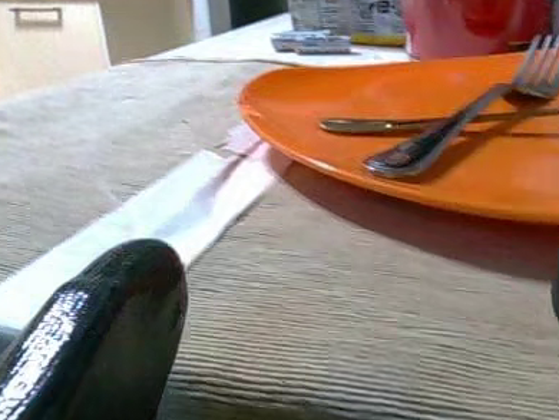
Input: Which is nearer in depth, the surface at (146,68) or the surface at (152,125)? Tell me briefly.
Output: That's the surface at (152,125).
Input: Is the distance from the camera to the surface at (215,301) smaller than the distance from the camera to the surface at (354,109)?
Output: yes
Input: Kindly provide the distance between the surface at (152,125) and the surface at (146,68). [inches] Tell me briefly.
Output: I'd say 5.9in.
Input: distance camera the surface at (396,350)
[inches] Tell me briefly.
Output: About 4.6in.
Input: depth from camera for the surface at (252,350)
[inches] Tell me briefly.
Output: Close to 4.8in.
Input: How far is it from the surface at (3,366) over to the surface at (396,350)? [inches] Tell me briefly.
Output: Close to 3.0in.
